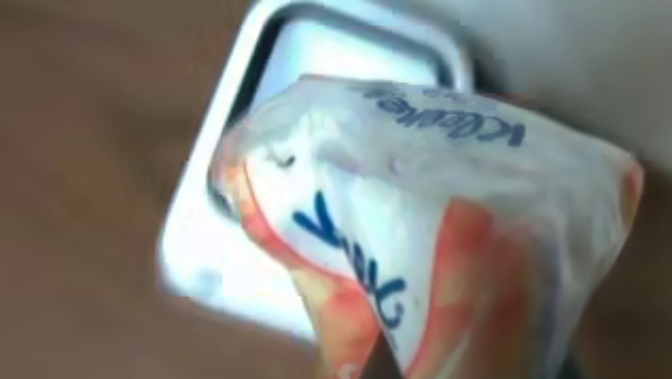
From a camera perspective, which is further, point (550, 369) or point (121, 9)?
point (121, 9)

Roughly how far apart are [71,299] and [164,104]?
0.094 m

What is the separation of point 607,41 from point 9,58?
271mm

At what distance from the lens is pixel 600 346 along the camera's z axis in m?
0.317

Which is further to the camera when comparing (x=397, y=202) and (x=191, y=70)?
(x=191, y=70)

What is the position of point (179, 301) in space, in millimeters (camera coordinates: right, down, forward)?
(-64, 47, 312)

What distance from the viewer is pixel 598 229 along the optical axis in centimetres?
7.8

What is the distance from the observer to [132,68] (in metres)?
0.342

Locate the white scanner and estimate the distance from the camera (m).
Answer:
(213, 248), 0.256 m

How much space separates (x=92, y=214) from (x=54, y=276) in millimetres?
29

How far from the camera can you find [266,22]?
0.842ft

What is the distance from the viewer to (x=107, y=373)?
0.303m

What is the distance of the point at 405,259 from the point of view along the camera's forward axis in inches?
3.02

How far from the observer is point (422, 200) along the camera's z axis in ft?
0.252

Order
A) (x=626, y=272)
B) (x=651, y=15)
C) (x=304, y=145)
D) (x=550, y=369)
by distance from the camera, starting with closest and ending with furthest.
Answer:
(x=550, y=369) < (x=304, y=145) < (x=651, y=15) < (x=626, y=272)

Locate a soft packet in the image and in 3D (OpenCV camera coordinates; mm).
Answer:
(429, 253), at (10, 7, 74)

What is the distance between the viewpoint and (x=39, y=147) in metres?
0.329

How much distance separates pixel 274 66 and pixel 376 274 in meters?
0.185

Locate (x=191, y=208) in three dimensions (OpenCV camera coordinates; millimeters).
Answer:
(-49, 6, 257)
